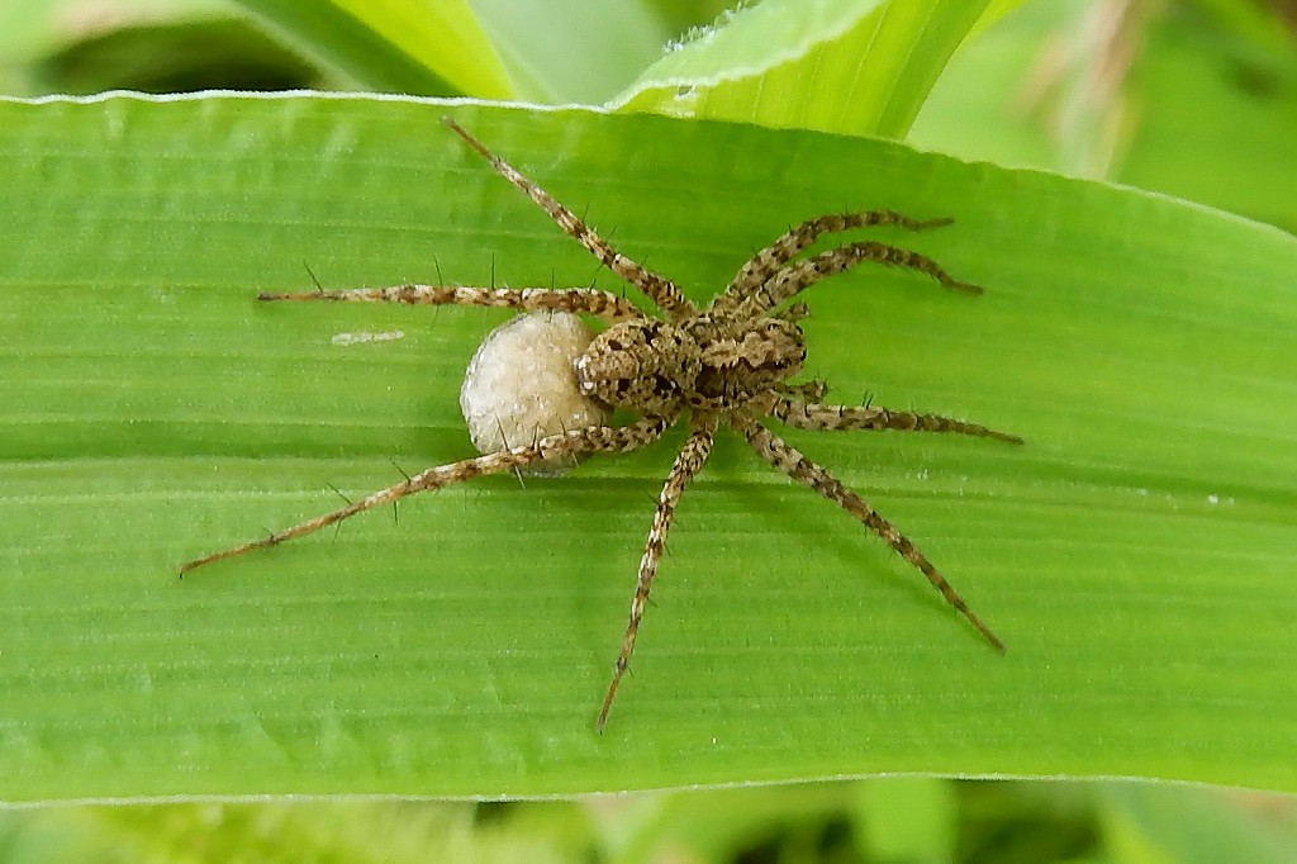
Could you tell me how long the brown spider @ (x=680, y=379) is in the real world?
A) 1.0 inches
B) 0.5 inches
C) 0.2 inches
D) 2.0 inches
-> A
